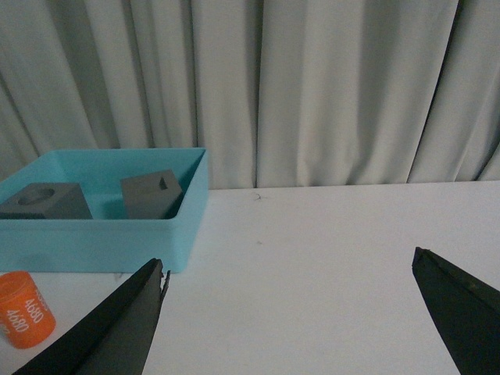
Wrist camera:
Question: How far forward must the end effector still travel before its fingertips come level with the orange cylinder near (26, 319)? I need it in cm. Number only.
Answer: 14.7

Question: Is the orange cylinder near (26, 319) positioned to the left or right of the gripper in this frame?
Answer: left

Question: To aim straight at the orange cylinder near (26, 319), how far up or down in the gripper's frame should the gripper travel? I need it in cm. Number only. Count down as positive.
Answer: 22.5

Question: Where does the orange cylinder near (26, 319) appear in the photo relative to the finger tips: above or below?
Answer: below

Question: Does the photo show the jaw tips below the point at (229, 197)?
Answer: yes

